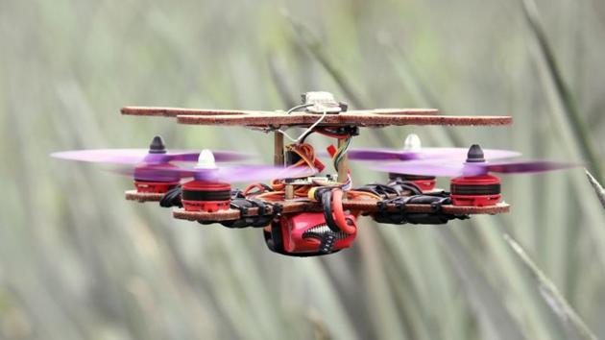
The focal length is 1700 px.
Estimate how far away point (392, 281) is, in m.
1.028
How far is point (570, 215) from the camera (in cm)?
113.6
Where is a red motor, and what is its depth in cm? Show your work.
Position in the image: (205, 196)
Opposite edges: (181, 196), (230, 196)
Span in the image = 230 - 181 = 49 px
Real span ≈ 2.5 cm
Distance = focal length · real span / span in the image = 1700 · 2.5 / 49 = 86.7 cm
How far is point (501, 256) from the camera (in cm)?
98.8
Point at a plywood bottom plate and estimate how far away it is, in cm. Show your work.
Position in the image: (346, 203)
Opposite edges: (173, 214), (507, 206)
Span in the image = √((507 - 173)² + (214 - 206)²) = 334 px
Real span ≈ 18.4 cm
Distance = focal length · real span / span in the image = 1700 · 18.4 / 334 = 93.7 cm
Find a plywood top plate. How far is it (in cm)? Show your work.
Position in the image: (311, 118)
Opposite edges: (124, 112), (510, 121)
Span in the image = √((510 - 124)² + (121 - 112)²) = 386 px
Real span ≈ 20.3 cm
Distance = focal length · real span / span in the image = 1700 · 20.3 / 386 = 89.4 cm
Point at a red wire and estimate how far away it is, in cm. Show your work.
Position in the image: (340, 212)
Opposite edges: (333, 189), (347, 232)
Span in the image = √((347 - 333)² + (232 - 189)²) = 45 px
Real span ≈ 2.4 cm
Distance = focal length · real span / span in the image = 1700 · 2.4 / 45 = 90.7 cm
